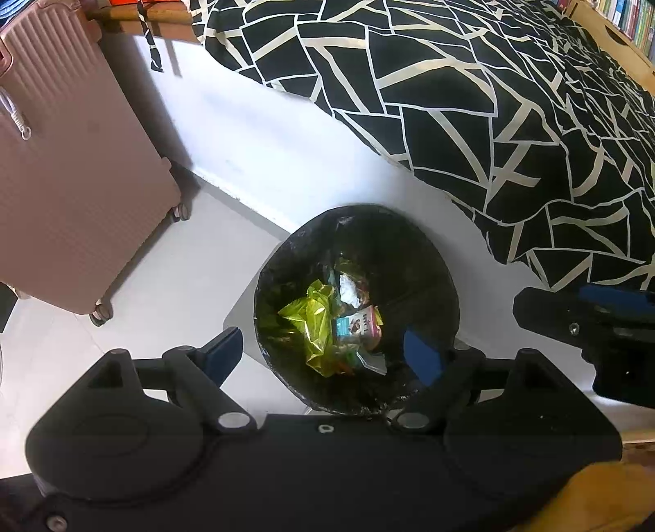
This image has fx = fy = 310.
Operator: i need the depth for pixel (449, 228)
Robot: 16.7 in
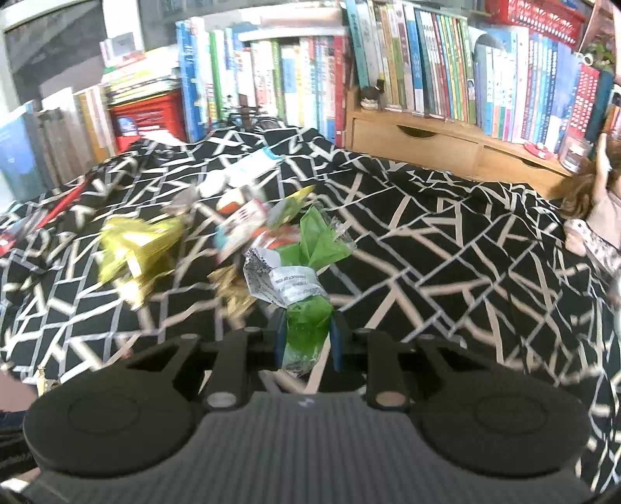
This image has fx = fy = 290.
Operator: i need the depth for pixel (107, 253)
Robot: 12.9 in
